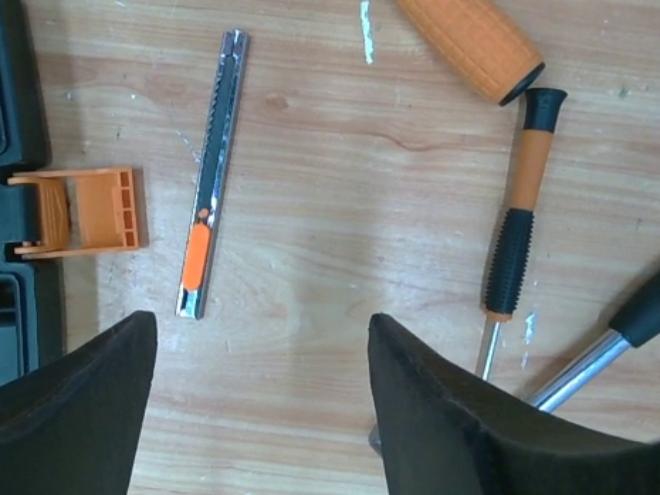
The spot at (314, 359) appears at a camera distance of 242 mm.
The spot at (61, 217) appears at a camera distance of 229 mm.
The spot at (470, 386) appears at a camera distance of 97 mm.
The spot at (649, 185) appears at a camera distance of 238 mm.
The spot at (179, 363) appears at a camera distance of 243 mm.
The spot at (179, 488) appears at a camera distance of 246 mm.
